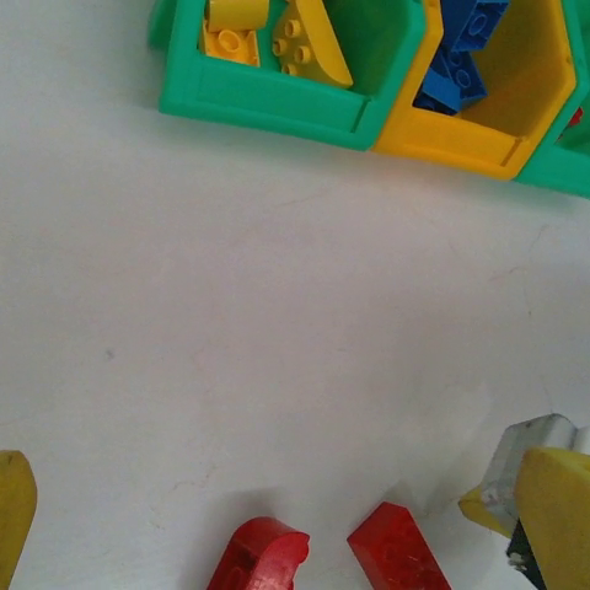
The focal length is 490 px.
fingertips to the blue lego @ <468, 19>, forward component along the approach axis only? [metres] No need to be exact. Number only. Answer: 0.27
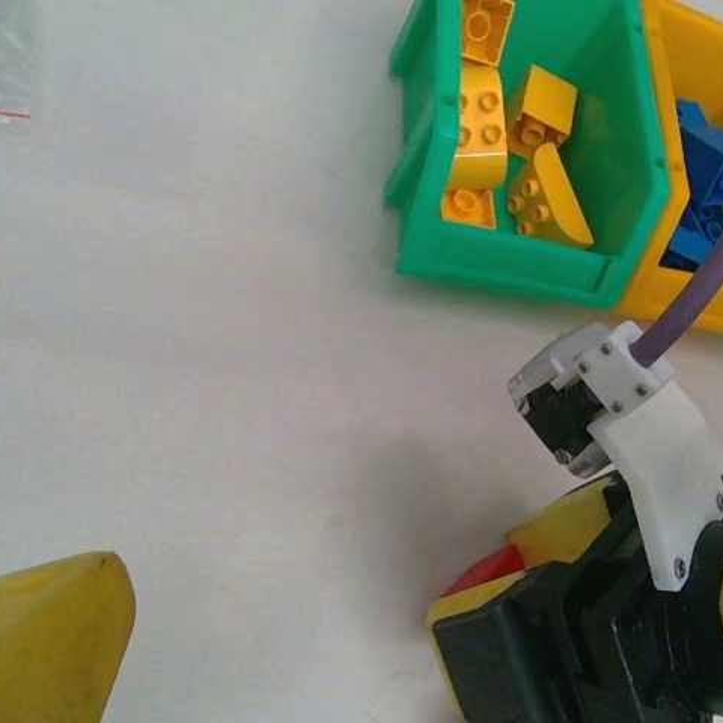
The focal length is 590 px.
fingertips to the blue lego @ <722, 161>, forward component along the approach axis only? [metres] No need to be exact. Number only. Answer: 0.28
